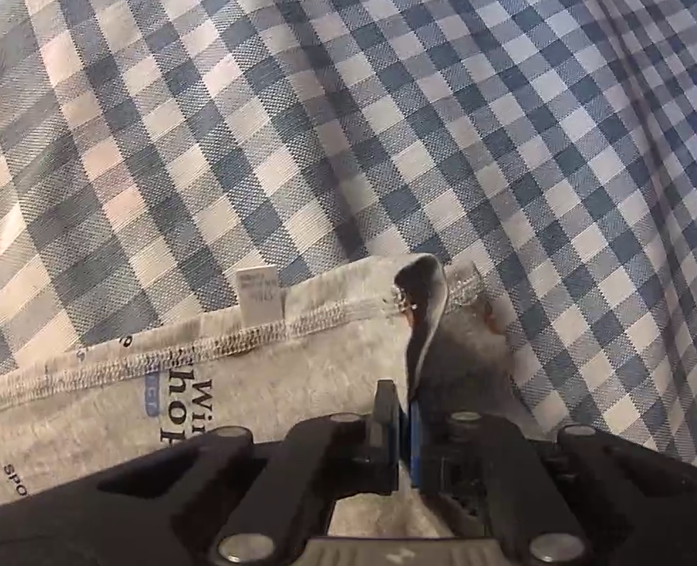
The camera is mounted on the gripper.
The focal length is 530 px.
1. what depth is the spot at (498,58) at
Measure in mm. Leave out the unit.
239
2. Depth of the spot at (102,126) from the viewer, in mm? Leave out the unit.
194
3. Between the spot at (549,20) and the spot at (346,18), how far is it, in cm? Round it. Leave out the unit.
11
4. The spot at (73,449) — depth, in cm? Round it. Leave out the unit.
17
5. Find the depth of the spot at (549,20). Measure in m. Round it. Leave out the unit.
0.24
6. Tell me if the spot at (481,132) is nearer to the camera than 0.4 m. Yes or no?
yes
